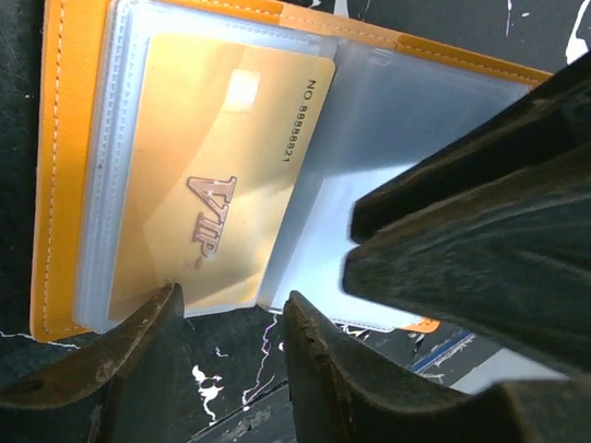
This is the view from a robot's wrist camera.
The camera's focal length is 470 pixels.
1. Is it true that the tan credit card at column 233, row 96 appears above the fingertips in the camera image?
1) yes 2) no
1)
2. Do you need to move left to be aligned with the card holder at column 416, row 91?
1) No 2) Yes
1)
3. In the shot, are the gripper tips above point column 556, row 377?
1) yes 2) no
1)
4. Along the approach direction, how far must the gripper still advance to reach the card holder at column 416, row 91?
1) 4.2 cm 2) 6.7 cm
1)
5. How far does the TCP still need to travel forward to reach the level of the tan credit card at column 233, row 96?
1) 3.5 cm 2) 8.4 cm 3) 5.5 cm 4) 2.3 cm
4)
